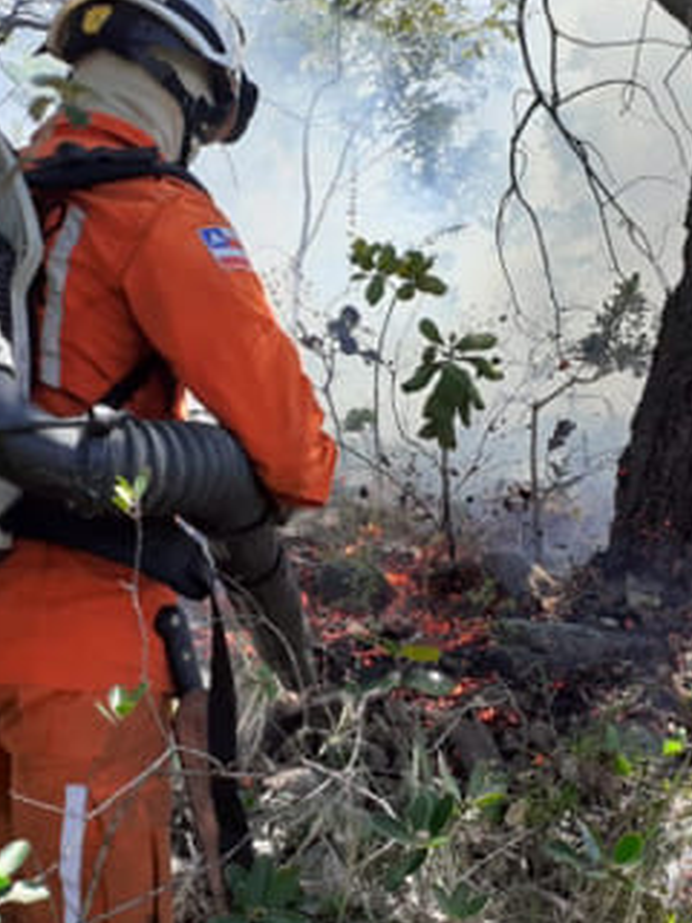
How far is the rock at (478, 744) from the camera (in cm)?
314.6
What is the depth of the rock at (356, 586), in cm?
423.4
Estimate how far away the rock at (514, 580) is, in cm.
447.1
